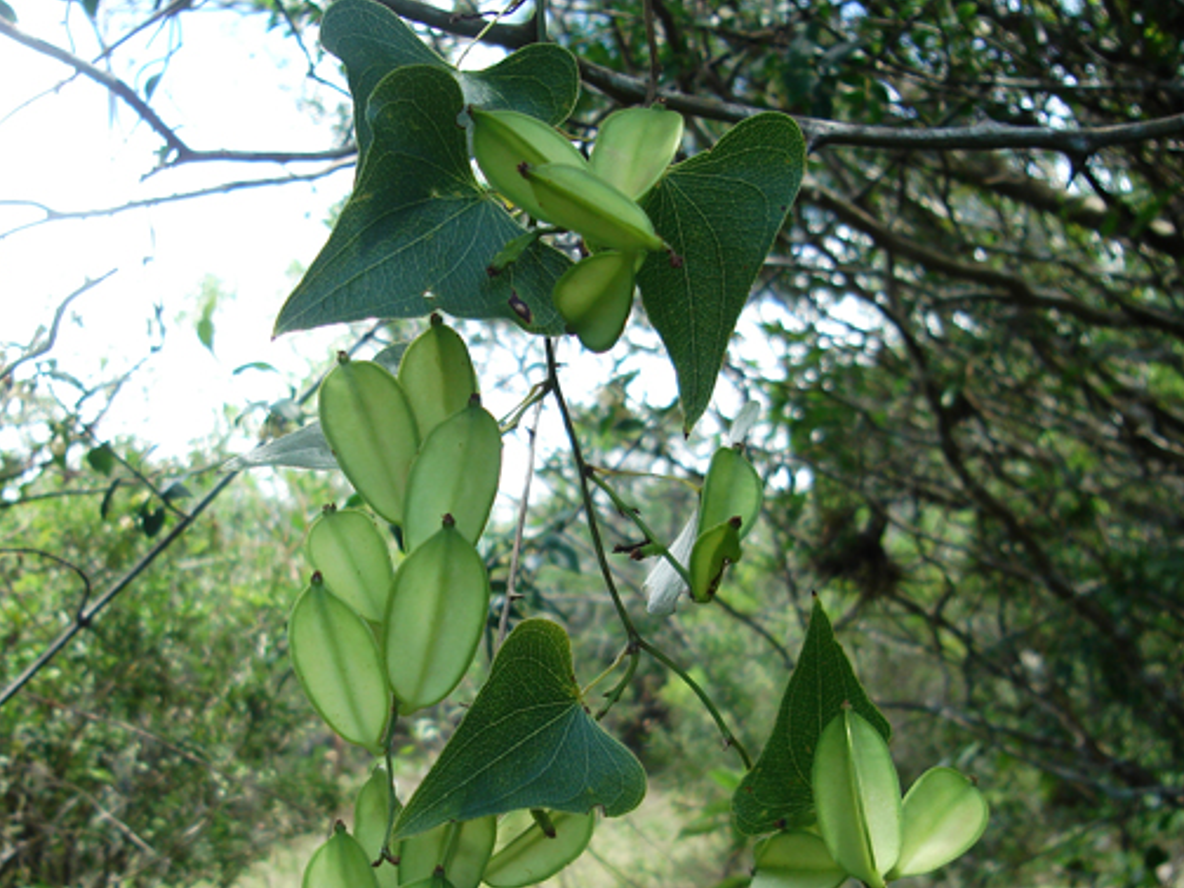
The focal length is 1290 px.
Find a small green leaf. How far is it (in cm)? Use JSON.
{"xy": [716, 243], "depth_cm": 18.1}
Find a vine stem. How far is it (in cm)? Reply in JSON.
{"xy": [608, 573], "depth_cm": 17.0}
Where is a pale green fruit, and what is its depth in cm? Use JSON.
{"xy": [434, 618], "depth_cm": 16.1}
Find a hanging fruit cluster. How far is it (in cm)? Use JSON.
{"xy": [403, 663], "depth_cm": 16.3}
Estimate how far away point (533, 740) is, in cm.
16.8
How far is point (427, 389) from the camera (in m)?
0.18
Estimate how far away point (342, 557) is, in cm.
17.8
